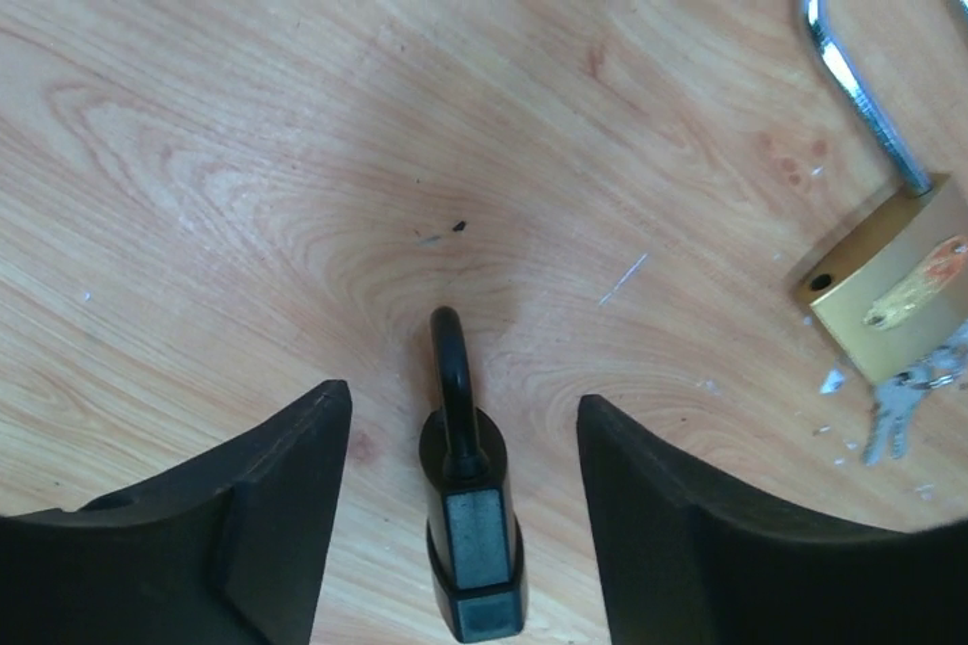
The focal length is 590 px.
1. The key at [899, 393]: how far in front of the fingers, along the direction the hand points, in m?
The key at [899, 393]: 0.041 meters.
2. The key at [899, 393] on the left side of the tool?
No
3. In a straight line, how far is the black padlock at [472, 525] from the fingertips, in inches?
Roughly 1.2 inches.
